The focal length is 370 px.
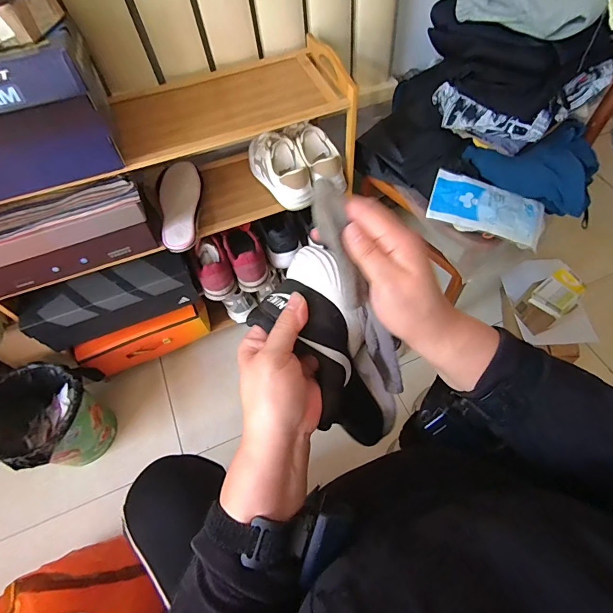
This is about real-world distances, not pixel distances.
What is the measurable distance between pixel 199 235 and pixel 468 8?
664 mm

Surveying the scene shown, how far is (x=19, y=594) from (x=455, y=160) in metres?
1.033

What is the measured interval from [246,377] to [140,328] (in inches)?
31.83

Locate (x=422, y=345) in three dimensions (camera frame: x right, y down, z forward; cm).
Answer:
(9.6, 3.3, 30.0)

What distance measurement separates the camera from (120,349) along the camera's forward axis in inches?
40.31

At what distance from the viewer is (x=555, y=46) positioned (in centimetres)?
58.1

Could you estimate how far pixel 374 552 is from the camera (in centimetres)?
24.9

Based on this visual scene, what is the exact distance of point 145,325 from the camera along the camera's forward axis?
1004 millimetres

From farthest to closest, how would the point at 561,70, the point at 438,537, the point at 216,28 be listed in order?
the point at 216,28 > the point at 561,70 > the point at 438,537

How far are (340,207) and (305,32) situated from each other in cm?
72.5

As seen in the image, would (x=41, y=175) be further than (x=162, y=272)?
No

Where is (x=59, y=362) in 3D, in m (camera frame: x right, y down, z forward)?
(-0.608, 0.142, 0.951)

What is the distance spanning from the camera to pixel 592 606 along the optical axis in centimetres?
17.7

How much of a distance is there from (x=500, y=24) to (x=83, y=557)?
1162 millimetres

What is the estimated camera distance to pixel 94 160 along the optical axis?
61.8 cm

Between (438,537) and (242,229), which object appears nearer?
(438,537)

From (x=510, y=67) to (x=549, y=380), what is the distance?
2.056 feet

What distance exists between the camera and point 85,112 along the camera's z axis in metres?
0.564

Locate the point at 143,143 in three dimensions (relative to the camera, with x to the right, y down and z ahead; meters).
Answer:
(-0.304, -0.305, 0.732)

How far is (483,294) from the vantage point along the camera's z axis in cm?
123.3

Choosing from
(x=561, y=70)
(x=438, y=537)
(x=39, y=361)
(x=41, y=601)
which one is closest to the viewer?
(x=438, y=537)

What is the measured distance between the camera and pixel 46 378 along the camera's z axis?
3.264 ft

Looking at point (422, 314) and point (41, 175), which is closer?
point (422, 314)
